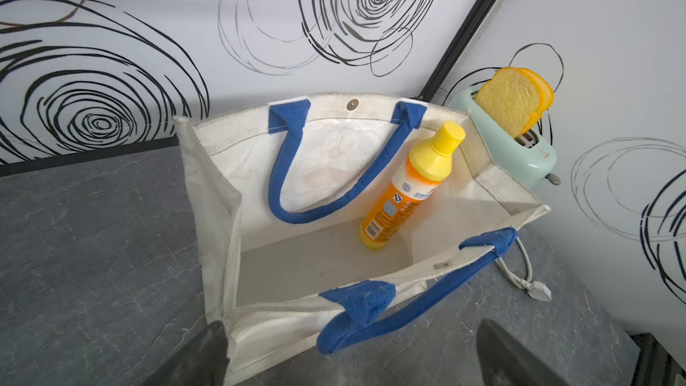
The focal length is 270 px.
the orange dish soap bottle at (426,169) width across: 4.8 cm
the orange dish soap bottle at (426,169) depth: 30.5 cm
